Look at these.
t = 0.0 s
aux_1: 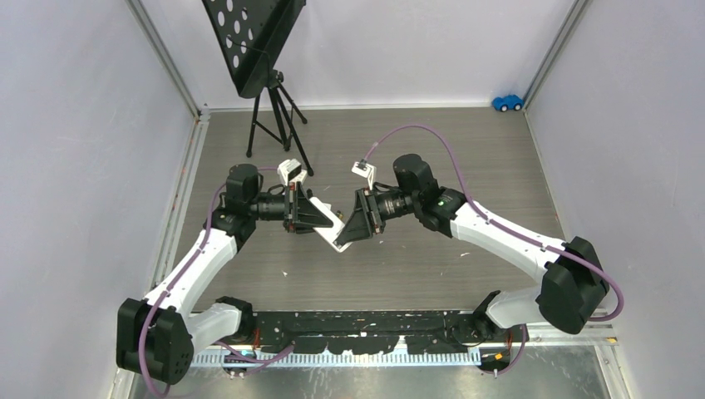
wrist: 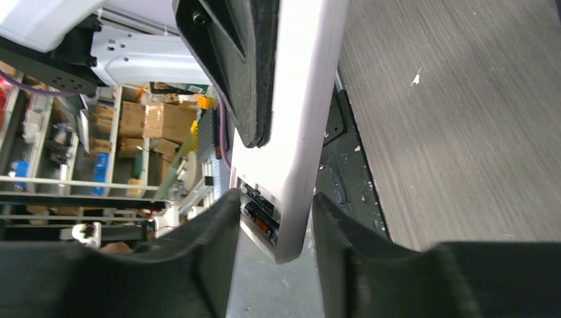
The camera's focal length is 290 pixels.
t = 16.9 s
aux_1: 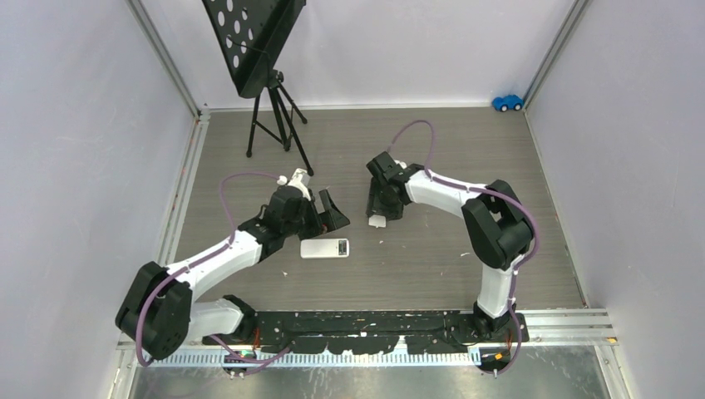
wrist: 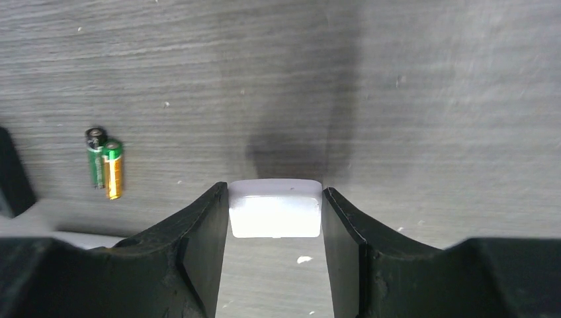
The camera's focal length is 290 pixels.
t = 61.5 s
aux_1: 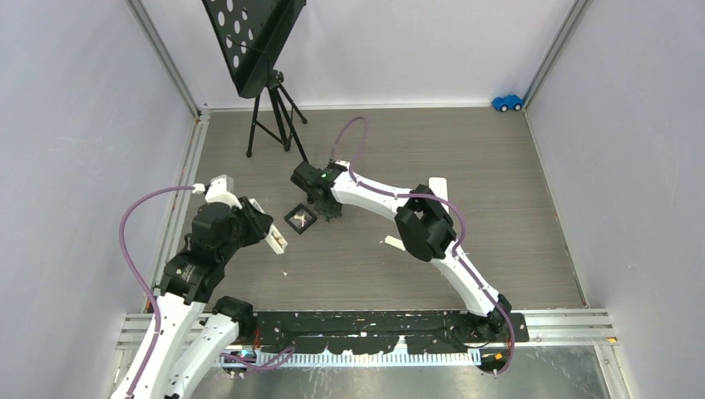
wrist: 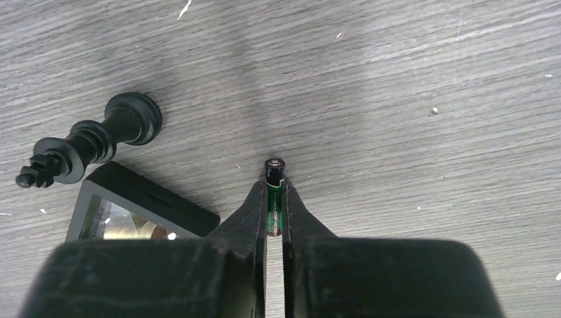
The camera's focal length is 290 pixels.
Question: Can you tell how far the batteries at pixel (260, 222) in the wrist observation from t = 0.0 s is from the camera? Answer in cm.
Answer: 13.5 cm

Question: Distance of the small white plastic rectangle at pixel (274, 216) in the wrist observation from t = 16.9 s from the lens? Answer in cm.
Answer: 15.4 cm

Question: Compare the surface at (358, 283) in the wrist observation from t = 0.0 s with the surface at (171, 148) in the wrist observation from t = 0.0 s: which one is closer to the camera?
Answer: The surface at (358, 283) in the wrist observation from t = 0.0 s

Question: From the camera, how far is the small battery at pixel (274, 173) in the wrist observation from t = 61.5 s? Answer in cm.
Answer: 13.7 cm

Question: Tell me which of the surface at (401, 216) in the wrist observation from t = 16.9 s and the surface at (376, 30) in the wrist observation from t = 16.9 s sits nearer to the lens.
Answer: The surface at (376, 30) in the wrist observation from t = 16.9 s

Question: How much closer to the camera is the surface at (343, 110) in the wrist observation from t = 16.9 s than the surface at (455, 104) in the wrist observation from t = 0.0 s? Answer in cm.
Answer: 16.7 cm

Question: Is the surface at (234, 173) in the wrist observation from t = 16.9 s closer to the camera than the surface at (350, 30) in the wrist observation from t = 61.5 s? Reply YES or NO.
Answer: NO

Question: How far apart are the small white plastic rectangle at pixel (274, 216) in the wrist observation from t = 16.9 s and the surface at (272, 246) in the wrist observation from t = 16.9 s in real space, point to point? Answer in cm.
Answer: 5.2 cm

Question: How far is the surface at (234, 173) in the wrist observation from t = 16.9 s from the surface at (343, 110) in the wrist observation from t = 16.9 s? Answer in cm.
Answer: 7.4 cm

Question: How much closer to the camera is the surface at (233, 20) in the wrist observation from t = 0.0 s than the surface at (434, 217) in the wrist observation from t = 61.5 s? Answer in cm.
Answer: 2.9 cm

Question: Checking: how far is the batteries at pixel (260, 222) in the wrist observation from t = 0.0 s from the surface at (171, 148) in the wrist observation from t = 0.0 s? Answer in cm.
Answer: 310.9 cm

